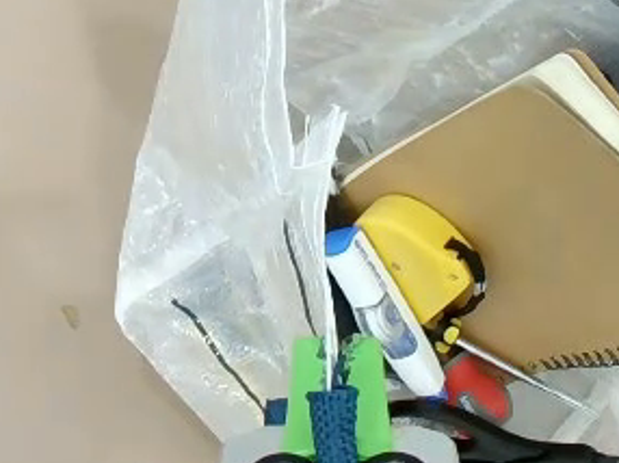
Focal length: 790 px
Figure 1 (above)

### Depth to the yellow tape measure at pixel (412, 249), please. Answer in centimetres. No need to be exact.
Approx. 30 centimeters

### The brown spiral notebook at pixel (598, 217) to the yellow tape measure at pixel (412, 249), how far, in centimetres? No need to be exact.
Approx. 9 centimeters

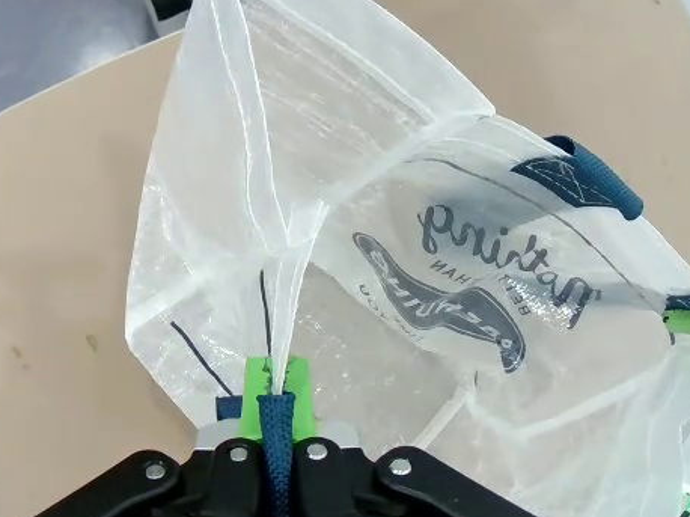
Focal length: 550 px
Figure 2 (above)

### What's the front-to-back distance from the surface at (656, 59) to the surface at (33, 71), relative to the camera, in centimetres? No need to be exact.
Approx. 58 centimeters

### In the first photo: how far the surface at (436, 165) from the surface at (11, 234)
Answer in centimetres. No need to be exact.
Approx. 23 centimeters

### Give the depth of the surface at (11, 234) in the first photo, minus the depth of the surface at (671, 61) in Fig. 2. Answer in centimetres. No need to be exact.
-18 centimeters

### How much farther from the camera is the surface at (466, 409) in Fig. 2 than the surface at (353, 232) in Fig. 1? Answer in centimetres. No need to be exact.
11 centimeters

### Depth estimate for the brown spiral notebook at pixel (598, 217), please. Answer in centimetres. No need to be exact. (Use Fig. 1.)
Approx. 22 centimeters

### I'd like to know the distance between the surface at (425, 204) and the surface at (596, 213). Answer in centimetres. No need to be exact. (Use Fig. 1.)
Approx. 8 centimeters

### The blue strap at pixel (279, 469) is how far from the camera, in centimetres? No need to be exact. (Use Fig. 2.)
Approx. 11 centimeters

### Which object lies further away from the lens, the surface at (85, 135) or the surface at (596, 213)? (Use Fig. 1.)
The surface at (85, 135)

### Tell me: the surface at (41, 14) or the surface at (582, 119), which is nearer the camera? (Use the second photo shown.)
The surface at (582, 119)

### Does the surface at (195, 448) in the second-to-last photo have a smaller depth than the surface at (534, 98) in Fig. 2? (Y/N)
Y

